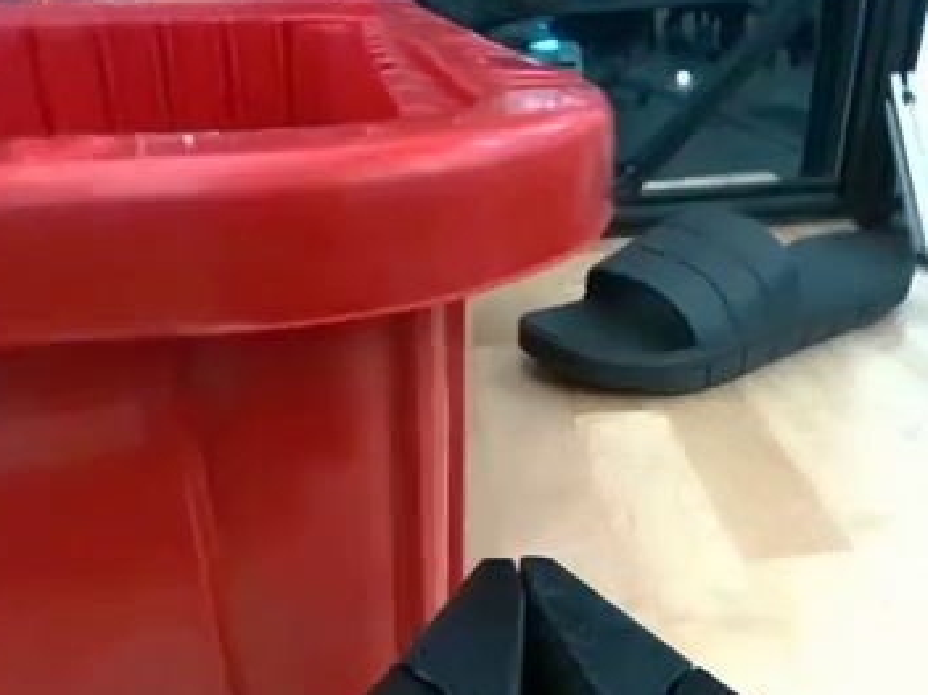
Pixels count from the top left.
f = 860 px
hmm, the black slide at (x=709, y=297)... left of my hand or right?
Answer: Right.
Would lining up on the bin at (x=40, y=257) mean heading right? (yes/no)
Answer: No.
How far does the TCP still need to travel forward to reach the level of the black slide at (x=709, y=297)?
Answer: 37 centimeters.
